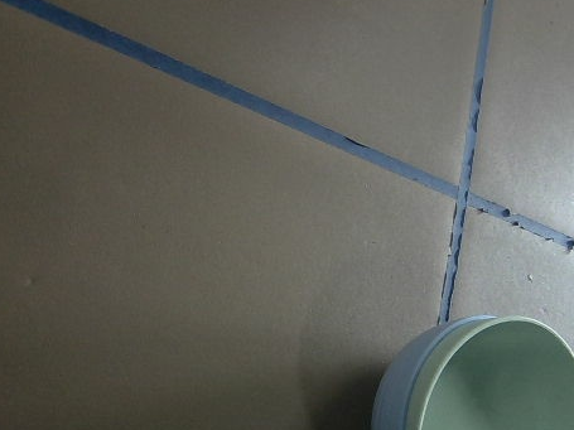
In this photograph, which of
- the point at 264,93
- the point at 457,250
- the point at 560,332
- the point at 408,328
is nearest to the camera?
the point at 264,93

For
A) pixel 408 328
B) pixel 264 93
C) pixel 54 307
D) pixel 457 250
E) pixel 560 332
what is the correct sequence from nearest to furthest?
pixel 54 307, pixel 264 93, pixel 408 328, pixel 457 250, pixel 560 332

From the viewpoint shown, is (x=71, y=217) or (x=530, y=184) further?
(x=530, y=184)

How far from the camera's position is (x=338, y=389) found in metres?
0.36

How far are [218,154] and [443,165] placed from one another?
0.17 meters

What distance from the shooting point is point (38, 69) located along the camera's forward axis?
30.5cm

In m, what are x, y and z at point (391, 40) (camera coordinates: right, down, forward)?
(0.074, -0.123, 0.417)

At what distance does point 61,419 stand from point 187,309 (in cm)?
8.1

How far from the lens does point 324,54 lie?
388 mm

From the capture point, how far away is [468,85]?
1.468 feet

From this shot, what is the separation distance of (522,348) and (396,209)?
11.9 centimetres

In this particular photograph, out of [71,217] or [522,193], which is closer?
[71,217]

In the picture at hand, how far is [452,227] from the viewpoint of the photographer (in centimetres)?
41.8

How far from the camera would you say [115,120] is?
319 mm

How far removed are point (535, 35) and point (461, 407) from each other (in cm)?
31.7

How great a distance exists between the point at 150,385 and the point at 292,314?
9.1cm

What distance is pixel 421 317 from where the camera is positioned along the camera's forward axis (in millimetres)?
394

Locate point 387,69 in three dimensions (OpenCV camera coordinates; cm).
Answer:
(7.1, -10.1, 41.2)

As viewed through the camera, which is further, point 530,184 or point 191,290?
point 530,184

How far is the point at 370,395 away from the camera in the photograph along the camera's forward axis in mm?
366

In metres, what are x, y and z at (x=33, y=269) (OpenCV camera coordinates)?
(-0.123, 0.026, 0.289)

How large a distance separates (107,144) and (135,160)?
0.02 meters

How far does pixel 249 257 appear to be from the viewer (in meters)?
0.34
